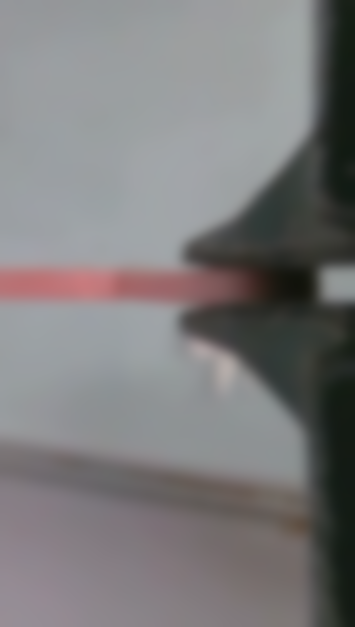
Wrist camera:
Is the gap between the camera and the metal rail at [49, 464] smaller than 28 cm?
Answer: nope
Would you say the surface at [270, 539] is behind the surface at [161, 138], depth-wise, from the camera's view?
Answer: yep
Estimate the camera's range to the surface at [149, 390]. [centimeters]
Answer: About 47.7 cm from the camera.
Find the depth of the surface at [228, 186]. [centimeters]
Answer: Roughly 40.7 cm from the viewpoint.
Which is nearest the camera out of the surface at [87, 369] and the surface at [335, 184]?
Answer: The surface at [335, 184].
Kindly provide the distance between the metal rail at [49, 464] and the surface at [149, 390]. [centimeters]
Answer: Straight line: 13.9 cm.
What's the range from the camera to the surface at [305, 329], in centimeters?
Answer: Roughly 8.0 cm from the viewpoint.
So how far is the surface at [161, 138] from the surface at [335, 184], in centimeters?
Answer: Straight line: 38.5 cm.
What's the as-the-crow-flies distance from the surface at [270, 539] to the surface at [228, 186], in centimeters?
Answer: It comes to 31.0 cm.
